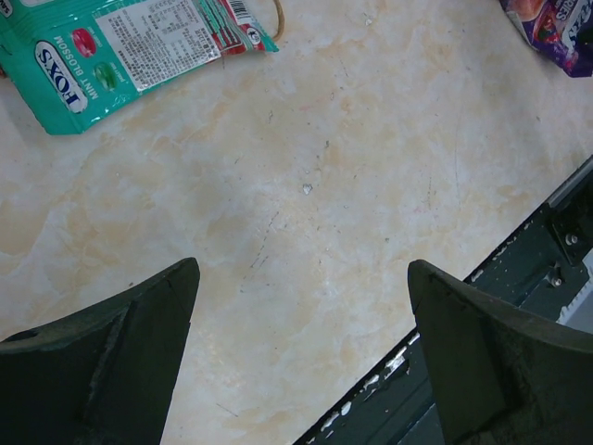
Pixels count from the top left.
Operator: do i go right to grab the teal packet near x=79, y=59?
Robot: nope
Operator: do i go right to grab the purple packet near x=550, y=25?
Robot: yep
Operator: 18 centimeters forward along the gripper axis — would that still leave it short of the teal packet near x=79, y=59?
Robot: nope
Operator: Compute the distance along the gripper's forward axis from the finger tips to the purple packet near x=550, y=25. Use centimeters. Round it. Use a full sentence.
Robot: To be level with the purple packet near x=550, y=25, the gripper must still advance 35 centimeters.
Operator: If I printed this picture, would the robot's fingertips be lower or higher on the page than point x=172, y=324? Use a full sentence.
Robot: In the picture, the robot's fingertips appear higher than point x=172, y=324.
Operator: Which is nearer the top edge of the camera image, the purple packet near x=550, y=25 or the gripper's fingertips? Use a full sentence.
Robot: The purple packet near x=550, y=25 is closer to the top edge than the gripper's fingertips.
